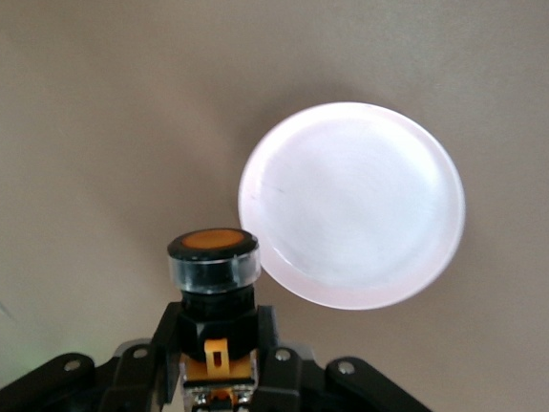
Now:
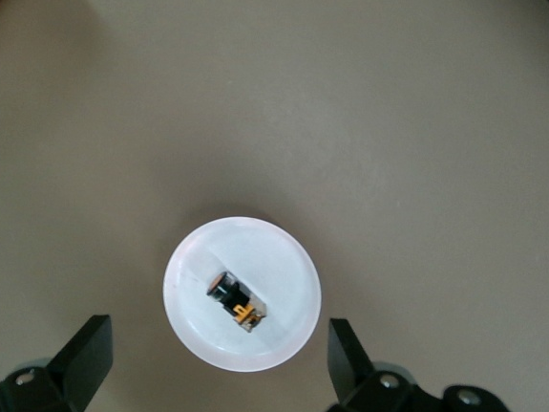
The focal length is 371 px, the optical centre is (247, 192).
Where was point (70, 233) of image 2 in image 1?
[122, 131]
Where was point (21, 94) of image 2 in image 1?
out of view
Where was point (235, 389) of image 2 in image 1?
[328, 325]
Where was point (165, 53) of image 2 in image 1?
out of view
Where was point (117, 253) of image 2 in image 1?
[180, 156]
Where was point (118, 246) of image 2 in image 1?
[181, 146]
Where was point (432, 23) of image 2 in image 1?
out of view
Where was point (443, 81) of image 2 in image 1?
out of view
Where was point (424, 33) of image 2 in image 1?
out of view
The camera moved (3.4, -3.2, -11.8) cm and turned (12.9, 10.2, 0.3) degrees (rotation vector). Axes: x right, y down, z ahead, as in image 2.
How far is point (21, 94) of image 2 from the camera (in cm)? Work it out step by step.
Same point in image 1: out of view, so can't triangulate
Estimated depth ≈ 47.4 cm
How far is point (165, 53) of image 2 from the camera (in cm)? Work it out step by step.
Same point in image 1: out of view, so can't triangulate
Estimated depth ≈ 44.5 cm
